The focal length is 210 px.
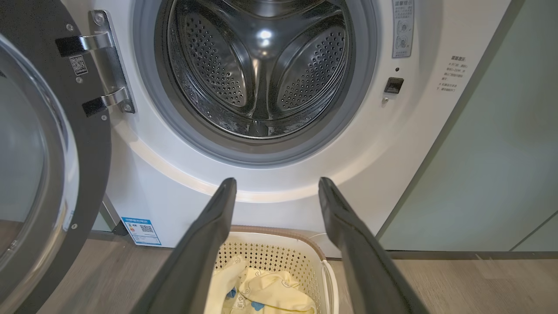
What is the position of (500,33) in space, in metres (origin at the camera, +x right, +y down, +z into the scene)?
(0.273, -0.146, 0.242)

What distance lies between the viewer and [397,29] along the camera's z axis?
0.258 m

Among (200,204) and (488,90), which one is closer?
(488,90)

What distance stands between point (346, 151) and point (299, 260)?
27.6cm

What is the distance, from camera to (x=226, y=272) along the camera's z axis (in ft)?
1.307

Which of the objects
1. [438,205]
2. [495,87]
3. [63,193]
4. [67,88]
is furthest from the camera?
[438,205]

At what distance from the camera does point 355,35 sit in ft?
0.862

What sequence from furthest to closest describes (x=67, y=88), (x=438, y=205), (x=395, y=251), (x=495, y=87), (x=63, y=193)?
(x=395, y=251) → (x=438, y=205) → (x=495, y=87) → (x=67, y=88) → (x=63, y=193)

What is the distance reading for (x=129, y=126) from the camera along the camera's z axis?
34.8cm

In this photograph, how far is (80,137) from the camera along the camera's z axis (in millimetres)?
250

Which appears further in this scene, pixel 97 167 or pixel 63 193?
pixel 97 167

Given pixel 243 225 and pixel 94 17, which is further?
pixel 243 225

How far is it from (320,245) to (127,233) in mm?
502

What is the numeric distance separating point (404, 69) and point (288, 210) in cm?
31.9

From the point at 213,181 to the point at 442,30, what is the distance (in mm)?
418

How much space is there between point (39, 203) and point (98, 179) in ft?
0.257

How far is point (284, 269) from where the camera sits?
501 mm

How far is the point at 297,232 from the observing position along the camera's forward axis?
0.489 m

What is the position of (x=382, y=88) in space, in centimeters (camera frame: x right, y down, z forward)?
(15.1, -9.2, 30.3)

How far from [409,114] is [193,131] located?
1.106ft

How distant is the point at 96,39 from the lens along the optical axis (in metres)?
0.252

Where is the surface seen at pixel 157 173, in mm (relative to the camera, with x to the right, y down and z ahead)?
(-218, 39, 386)

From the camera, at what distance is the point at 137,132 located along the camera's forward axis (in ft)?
1.167
